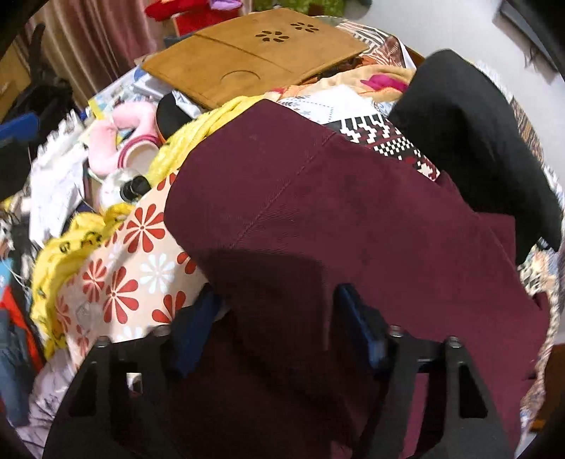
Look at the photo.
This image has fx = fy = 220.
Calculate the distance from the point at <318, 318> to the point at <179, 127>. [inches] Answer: 12.2 inches
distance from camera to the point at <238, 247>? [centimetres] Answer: 9.9 centimetres
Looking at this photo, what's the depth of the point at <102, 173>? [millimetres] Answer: 274 millimetres
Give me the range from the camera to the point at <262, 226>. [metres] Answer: 0.102 metres
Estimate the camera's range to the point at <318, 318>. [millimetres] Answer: 87 millimetres
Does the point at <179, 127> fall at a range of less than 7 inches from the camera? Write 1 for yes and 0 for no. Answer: 0
